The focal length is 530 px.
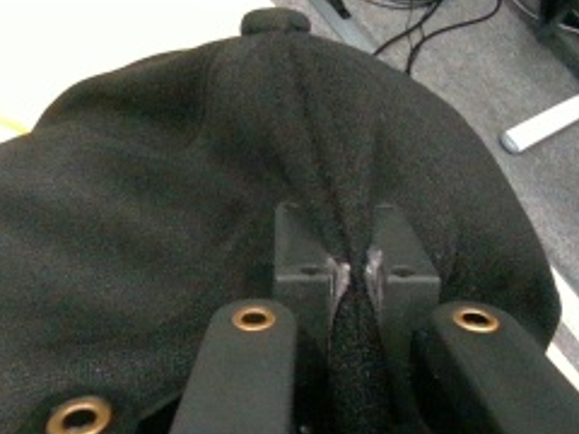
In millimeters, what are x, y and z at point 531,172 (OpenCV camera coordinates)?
(684, -126, 1487)

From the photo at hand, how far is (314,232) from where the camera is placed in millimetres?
97

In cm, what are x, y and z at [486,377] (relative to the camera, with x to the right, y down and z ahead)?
(2.4, 1.9, 6.3)

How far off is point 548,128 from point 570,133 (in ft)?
0.43

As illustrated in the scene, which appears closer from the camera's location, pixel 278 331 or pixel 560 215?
pixel 278 331

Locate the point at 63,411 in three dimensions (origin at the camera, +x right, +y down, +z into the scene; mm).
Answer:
(-26, 23, 61)

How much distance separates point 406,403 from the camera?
0.265 ft

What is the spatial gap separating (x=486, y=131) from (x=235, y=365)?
5.367 feet

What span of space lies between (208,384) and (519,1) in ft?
7.19

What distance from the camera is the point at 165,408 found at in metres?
0.07

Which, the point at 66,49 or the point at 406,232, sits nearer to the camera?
the point at 406,232

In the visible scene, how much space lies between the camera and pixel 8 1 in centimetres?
55.4

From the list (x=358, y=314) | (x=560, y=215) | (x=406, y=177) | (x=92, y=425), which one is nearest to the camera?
(x=92, y=425)

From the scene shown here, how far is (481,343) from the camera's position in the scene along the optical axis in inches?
2.75

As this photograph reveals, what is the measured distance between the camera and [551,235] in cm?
140.4

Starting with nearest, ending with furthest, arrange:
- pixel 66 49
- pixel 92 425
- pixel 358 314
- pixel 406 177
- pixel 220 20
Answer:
pixel 92 425 → pixel 358 314 → pixel 406 177 → pixel 66 49 → pixel 220 20

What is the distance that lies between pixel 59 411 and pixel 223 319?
0.02 m

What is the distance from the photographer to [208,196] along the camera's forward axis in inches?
5.79

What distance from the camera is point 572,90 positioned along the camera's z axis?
5.743 ft

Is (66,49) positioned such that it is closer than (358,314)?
No

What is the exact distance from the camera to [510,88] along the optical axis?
168.2 cm

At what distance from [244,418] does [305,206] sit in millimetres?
63
